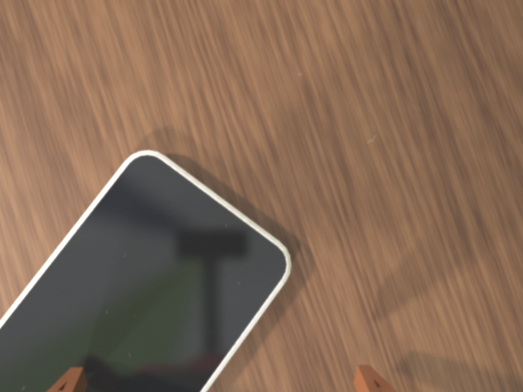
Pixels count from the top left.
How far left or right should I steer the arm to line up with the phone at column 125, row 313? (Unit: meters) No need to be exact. 0.03m left.
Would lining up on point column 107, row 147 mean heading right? No.
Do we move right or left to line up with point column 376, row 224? Right.
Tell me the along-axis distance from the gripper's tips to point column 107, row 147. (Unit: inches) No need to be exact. 2in.
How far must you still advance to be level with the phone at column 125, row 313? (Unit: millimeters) 14mm.
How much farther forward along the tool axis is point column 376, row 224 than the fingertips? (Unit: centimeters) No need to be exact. 4cm.
